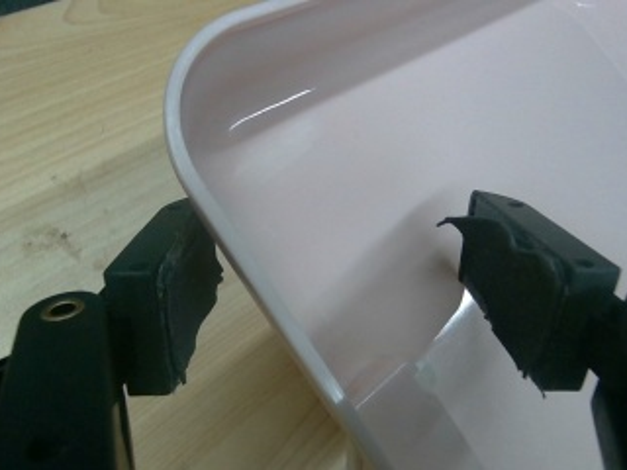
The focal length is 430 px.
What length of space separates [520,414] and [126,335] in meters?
0.114

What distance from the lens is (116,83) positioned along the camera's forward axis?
226 millimetres

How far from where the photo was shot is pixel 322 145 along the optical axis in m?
0.134

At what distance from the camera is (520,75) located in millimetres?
167

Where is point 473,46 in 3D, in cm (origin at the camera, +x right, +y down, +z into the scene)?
(6.2, -7.3, 16.4)

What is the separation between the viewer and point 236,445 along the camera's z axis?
0.576 feet

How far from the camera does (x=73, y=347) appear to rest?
0.203 ft

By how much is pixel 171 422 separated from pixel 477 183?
15.1 cm

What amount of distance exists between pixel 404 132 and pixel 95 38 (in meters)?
0.191

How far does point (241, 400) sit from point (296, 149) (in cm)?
11.3

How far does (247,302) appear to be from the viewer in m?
0.199

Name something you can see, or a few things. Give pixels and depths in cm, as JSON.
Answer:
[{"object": "lid", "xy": [484, 118], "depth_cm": 15.8}]

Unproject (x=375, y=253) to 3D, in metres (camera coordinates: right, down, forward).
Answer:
(0.019, 0.006, 0.129)

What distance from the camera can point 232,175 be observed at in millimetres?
122

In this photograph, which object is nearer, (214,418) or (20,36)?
(214,418)

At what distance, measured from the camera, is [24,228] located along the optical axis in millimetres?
187

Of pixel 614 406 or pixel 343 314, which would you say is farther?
pixel 343 314

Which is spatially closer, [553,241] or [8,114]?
[553,241]
